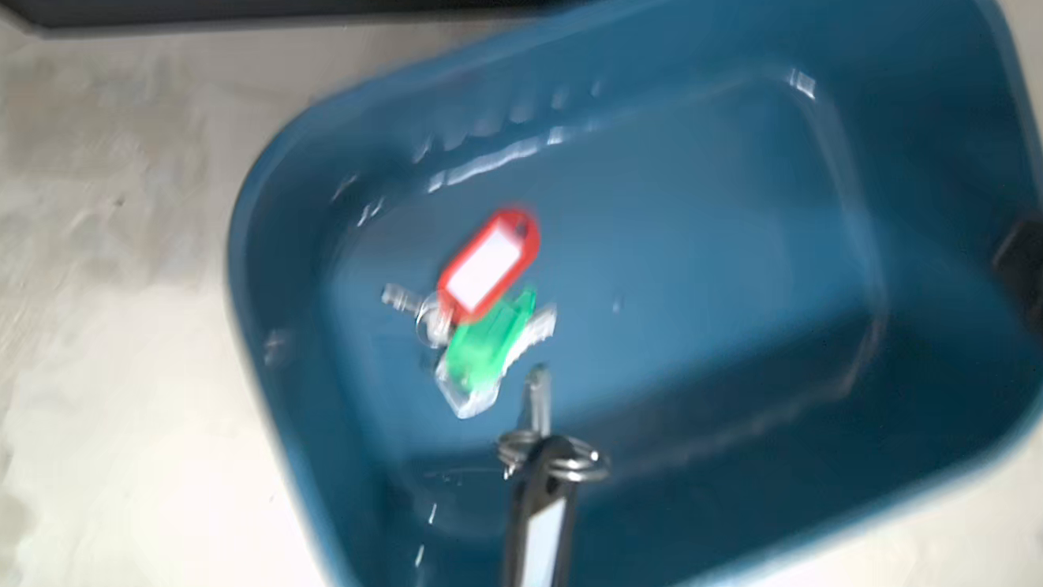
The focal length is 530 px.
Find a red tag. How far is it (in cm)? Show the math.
Pixel: (498, 256)
Edges: (447, 309), (533, 218)
Span in the image = √((533 - 447)² + (309 - 218)²) = 125 px
Real span ≈ 4.8 cm
Distance from the camera = focal length · real span / span in the image = 530 · 4.8 / 125 = 20.4 cm
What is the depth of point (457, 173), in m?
0.205
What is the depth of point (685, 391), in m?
0.220
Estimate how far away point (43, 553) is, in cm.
20.2
